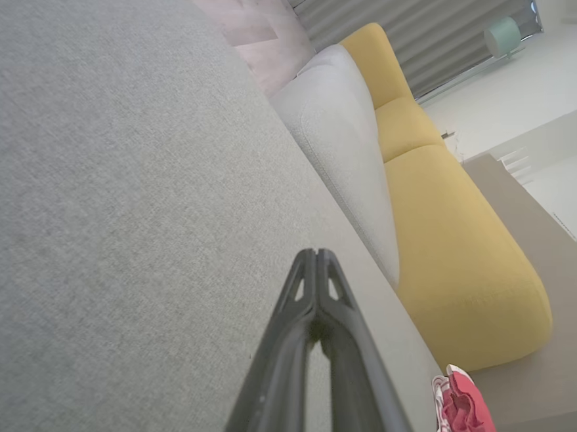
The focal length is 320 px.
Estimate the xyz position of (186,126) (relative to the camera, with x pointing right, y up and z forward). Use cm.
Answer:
(-8.0, 7.1, 26.5)

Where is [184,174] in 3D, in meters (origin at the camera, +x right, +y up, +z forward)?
(-0.073, 0.029, 0.237)

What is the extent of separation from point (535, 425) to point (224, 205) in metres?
1.010

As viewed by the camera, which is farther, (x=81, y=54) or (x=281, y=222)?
(x=281, y=222)

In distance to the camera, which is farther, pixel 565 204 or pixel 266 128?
pixel 565 204

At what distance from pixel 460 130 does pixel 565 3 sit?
2.178 m

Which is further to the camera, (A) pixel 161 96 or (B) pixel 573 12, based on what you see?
(B) pixel 573 12

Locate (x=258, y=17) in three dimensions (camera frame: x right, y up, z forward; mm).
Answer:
(-186, 1251, 2072)

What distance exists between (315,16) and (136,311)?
3906 millimetres

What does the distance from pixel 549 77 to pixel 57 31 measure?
9.722 ft

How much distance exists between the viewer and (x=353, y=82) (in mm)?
1784

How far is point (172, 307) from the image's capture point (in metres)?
0.187

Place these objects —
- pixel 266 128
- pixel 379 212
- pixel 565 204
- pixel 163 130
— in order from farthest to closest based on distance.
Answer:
pixel 565 204, pixel 379 212, pixel 266 128, pixel 163 130

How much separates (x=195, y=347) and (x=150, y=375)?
0.029 meters

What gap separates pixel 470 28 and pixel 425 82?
25.80 inches

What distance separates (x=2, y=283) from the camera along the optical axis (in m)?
0.135

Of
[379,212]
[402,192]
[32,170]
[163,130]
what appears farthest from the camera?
[402,192]

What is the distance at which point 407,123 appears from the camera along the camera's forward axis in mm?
2051

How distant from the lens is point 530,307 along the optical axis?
0.746m

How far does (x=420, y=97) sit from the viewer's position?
11.511ft

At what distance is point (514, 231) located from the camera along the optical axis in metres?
1.250

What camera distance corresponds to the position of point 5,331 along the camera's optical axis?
0.131 m

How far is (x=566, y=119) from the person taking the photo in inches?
66.57
